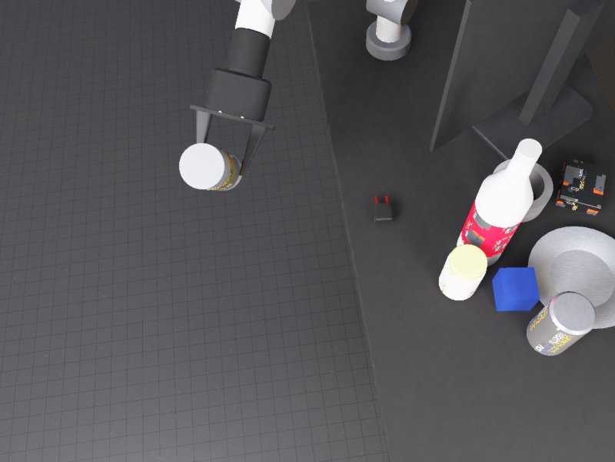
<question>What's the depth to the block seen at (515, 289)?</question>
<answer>Depth: 0.929 m.</answer>
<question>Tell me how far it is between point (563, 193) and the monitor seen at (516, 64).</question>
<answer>Around 0.253 m.</answer>
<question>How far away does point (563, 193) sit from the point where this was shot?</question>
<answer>It's about 1.034 m away.</answer>
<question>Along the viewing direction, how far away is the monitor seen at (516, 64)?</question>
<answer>Around 0.936 m.</answer>
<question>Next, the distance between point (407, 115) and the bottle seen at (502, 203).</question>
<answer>0.386 m</answer>
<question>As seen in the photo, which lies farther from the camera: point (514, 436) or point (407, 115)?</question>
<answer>Point (407, 115) sits farther back.</answer>
